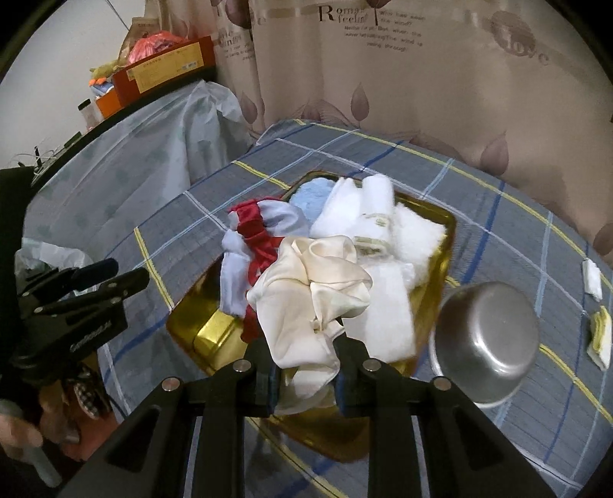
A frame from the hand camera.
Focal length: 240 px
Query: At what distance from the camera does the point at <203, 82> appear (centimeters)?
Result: Approximately 57.1 centimeters
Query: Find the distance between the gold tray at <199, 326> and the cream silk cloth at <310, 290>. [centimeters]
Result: Approximately 14.5 centimeters
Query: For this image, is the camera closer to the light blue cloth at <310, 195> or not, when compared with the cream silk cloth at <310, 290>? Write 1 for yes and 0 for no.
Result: 0
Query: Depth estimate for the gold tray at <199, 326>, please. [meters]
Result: Approximately 0.201 meters
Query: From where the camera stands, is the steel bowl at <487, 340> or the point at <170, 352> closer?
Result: The steel bowl at <487, 340>
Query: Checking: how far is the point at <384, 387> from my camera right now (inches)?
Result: Approximately 2.6 inches
